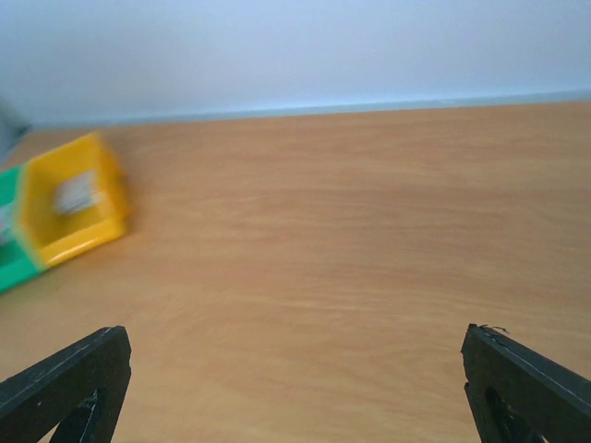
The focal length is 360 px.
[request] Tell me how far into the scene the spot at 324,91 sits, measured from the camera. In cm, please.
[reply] 57 centimetres
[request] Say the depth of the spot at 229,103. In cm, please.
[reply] 63 centimetres
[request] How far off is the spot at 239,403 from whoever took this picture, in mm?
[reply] 360 millimetres
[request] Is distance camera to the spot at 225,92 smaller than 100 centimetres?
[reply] yep
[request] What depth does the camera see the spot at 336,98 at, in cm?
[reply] 58 centimetres
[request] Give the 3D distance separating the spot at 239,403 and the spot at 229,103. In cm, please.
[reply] 48 centimetres
